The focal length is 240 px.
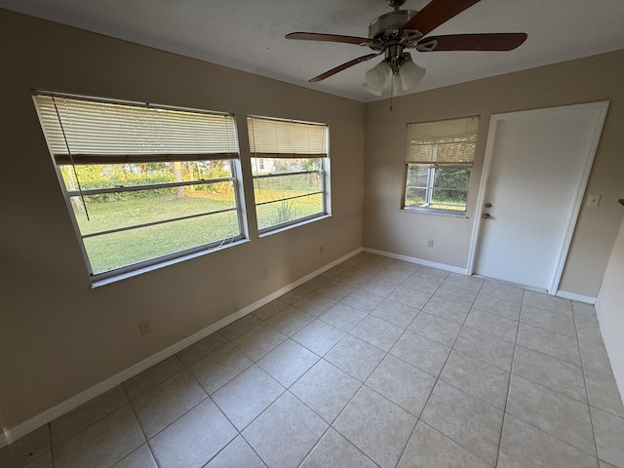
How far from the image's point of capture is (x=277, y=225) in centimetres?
289

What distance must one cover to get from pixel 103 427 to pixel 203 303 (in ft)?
3.17

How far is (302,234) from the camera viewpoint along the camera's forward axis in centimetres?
309

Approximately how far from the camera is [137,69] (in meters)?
1.65

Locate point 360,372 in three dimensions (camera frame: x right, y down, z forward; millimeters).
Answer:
(369, 1063, 1846)

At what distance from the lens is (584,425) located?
1432 mm

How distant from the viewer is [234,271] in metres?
2.43

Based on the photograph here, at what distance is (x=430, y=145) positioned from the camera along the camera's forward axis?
10.5 ft

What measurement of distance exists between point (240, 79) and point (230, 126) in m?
0.42

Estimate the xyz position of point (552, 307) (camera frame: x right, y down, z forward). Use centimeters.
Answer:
(252, 77, 253)

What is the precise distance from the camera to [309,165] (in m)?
3.12

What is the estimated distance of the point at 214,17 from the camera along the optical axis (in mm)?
1450

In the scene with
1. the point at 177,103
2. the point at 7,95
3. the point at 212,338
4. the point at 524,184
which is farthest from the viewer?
the point at 524,184

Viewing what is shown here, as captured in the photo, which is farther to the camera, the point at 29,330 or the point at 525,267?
the point at 525,267

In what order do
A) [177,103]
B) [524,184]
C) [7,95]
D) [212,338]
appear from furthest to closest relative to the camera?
[524,184] > [212,338] > [177,103] > [7,95]

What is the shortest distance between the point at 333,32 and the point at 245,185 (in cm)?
141

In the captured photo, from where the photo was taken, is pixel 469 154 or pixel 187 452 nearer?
pixel 187 452

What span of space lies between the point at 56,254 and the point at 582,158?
4.39 meters

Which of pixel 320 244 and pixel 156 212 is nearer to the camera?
pixel 156 212

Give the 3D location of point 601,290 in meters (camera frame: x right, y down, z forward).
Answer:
(2.91, 0.56, 2.43)

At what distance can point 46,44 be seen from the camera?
4.38 ft

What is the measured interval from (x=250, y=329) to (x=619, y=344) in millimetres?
2918

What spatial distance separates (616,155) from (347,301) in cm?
285
